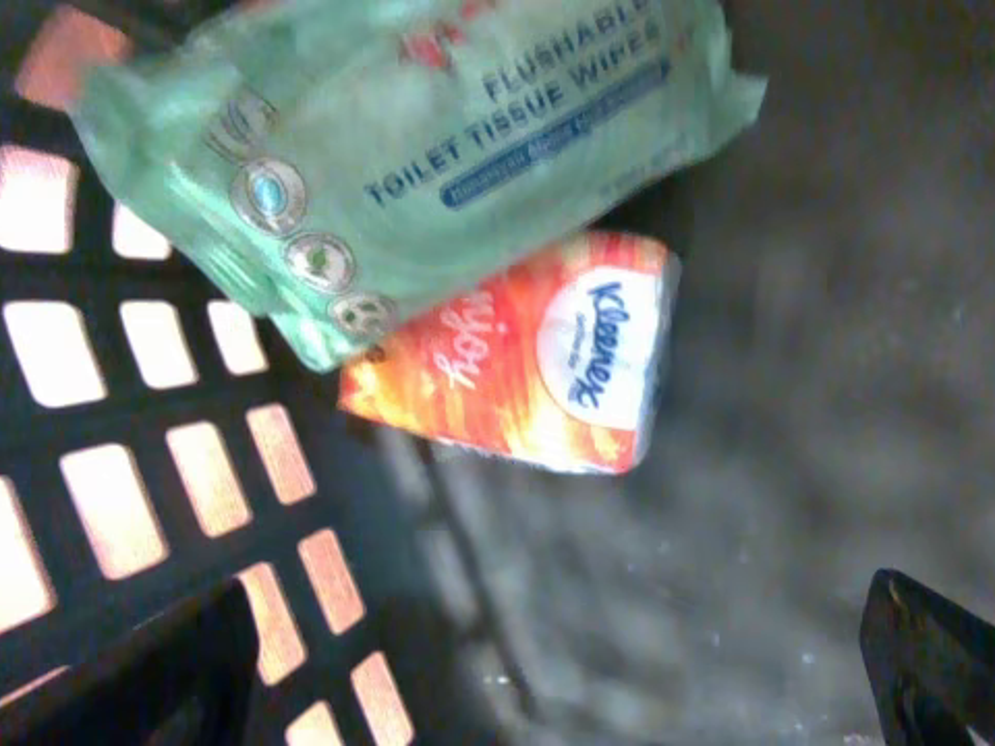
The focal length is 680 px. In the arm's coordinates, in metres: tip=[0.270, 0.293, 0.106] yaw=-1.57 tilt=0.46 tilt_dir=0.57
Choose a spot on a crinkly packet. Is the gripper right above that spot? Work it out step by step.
Crinkly packet: at (513, 376)
Where the gripper would land: (642, 483)
Error right in the image: about -0.026 m
Error up in the image: about 0.029 m
Image right, in the arm's axes = (cos(yaw), sin(yaw)) = (cos(-1.57), sin(-1.57)) = (0.001, -1.000)
Image up, in the arm's axes = (-sin(yaw), cos(yaw)) = (1.000, 0.001)
Move = error right * image right + error up * image up = -0.026 * (0.001, -1.000) + 0.029 * (1.000, 0.001) = (0.029, 0.026) m
New position = tip + move = (0.270, 0.293) + (0.029, 0.026) = (0.299, 0.319) m
Distance to move = sqrt(0.029^2 + 0.026^2) = 0.039 m
Lined up (within 0.02 m)? 0.039 >= 0.02, so no
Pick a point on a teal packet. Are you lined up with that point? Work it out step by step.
Teal packet: at (365, 144)
Where the gripper would land: (642, 483)
Error right in the image: about -0.041 m
Error up in the image: about 0.072 m
Image right, in the arm's axes = (cos(yaw), sin(yaw)) = (cos(-1.57), sin(-1.57)) = (0.001, -1.000)
Image up, in the arm's axes = (-sin(yaw), cos(yaw)) = (1.000, 0.001)
Move = error right * image right + error up * image up = -0.041 * (0.001, -1.000) + 0.072 * (1.000, 0.001) = (0.072, 0.041) m
New position = tip + move = (0.270, 0.293) + (0.072, 0.041) = (0.342, 0.334) m
Distance to move = sqrt(0.072^2 + 0.041^2) = 0.083 m
Lined up (within 0.02 m)? 0.083 >= 0.02, so no
